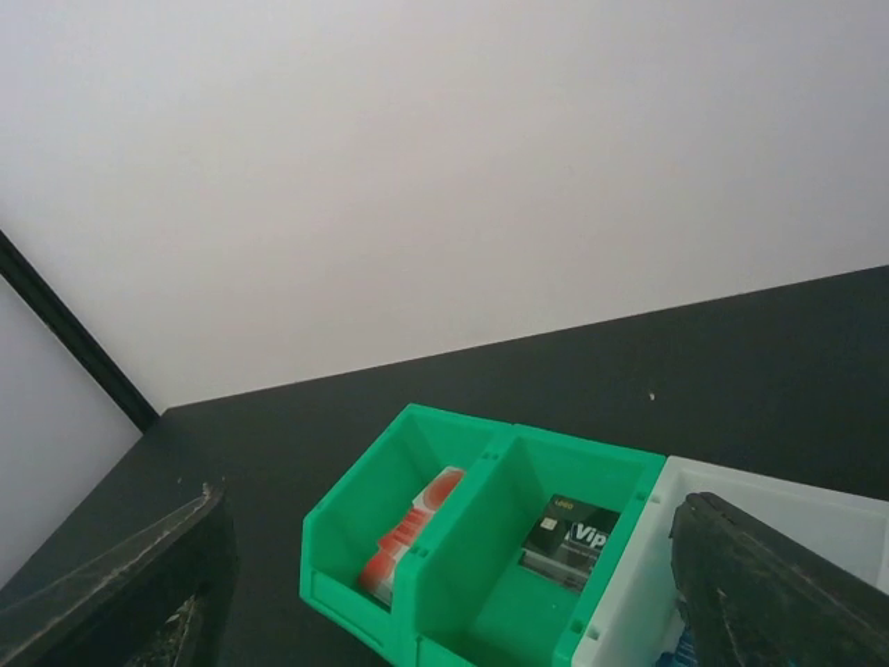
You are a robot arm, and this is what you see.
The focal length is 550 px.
- What side-to-side motion aligns the claw with the black VIP card? Measure in cm. Reply in plain English.
- About 8.6 centimeters right, I think.
- how far do the fingers have to go forward to get to the black VIP card
Measure in cm. Reply in plain English.
- 21.9 centimeters forward.
- Should the arm shift up or down, in the image from its camera, to be aimed at the black VIP card? Reply in plain English.
- Camera frame says down.
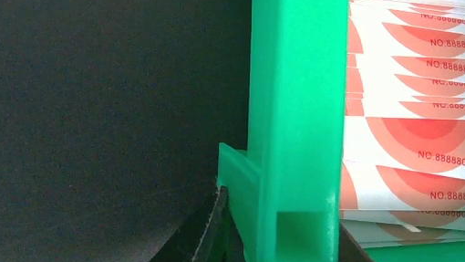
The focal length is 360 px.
- What side-to-side motion aligns the claw with the card near (x=444, y=147)? Measure in cm. Reply in plain English.
- About 6.6 centimeters right, I think.
- how far do the fingers have to go forward to get to the card near (x=444, y=147)
Measure in cm. Reply in plain English.
- 3.5 centimeters forward.
